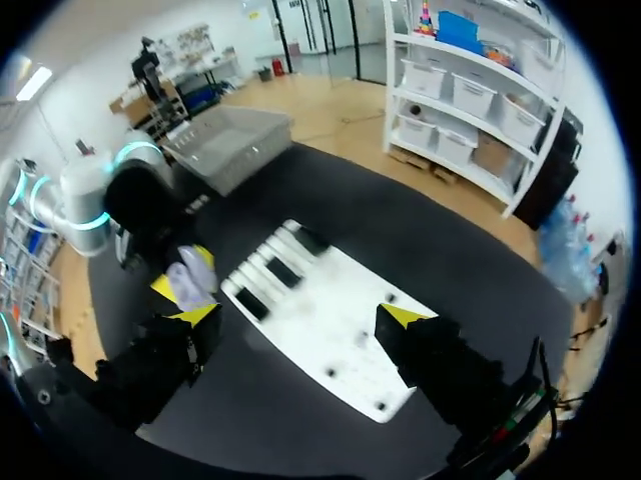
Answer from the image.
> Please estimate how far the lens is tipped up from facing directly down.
31°
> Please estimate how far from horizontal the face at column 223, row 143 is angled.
1°
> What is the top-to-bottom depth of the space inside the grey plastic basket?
7.3 cm
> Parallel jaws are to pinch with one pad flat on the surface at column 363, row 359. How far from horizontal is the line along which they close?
90°
